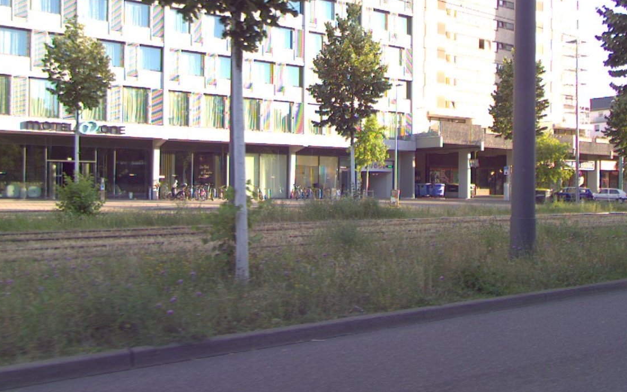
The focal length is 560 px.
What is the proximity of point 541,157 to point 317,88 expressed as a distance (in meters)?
34.9

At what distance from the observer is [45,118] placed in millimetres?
33579

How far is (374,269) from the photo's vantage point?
7.09 metres

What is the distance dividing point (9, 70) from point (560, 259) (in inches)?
1331

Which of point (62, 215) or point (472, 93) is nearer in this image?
point (62, 215)

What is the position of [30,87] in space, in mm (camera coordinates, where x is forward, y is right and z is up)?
(33580, -17689, 6475)

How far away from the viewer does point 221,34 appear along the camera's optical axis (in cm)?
610

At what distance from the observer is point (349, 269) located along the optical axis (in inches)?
263

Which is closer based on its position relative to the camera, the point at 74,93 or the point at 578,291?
the point at 578,291

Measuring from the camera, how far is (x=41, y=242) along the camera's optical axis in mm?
10044

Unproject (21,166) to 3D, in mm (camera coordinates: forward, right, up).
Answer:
(76019, -41073, 4009)

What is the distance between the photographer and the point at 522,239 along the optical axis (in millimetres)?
8861

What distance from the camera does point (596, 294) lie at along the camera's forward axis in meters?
7.26

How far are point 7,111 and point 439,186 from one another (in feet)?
122

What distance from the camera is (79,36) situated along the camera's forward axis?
49.5 feet

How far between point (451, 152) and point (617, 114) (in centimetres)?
2982

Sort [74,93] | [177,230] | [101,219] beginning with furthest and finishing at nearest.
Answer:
[74,93] → [101,219] → [177,230]

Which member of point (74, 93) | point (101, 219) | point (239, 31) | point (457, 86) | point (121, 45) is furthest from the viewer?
point (457, 86)

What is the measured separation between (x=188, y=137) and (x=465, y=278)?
119ft

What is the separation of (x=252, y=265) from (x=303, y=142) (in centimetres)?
3813

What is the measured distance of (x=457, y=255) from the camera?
7.96 metres

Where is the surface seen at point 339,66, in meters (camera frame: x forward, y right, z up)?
(20.67, 0.96, 4.66)

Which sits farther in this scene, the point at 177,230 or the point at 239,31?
the point at 177,230
